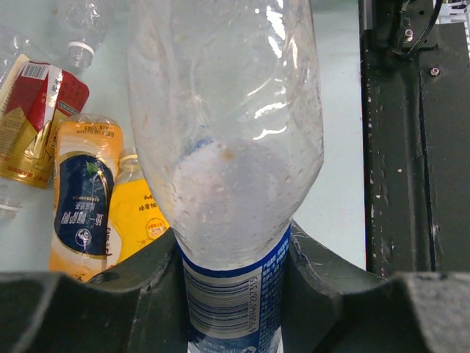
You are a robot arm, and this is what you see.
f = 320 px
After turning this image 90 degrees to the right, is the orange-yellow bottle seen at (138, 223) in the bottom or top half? top
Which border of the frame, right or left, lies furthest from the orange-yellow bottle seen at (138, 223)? right
